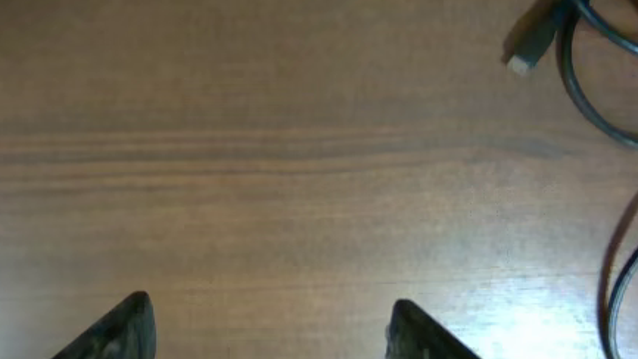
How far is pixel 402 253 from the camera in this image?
0.30 metres

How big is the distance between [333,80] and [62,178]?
0.18m

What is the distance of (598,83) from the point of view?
0.972 ft

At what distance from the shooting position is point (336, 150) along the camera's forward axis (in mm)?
294

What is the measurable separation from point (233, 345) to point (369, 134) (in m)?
0.16

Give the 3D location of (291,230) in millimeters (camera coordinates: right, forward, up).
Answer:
(-18, 300, -31)

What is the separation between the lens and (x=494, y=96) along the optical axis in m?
0.29

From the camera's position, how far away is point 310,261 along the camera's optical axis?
0.30 m

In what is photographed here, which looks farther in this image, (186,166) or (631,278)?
(631,278)

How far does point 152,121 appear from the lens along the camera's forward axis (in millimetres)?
286

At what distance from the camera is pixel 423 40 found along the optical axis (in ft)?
0.94

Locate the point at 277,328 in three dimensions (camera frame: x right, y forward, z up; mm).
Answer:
(-27, 308, -95)

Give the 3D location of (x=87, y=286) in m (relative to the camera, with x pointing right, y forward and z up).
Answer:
(-0.149, 0.299, -0.069)

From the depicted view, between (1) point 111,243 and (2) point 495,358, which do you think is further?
(2) point 495,358

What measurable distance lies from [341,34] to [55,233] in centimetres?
21.9

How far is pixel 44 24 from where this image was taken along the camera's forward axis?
0.28 meters

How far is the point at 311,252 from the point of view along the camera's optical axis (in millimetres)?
302

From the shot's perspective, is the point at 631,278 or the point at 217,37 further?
the point at 631,278

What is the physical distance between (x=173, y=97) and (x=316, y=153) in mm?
94

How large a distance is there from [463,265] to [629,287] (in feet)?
0.34

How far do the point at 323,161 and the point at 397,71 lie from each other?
70 mm
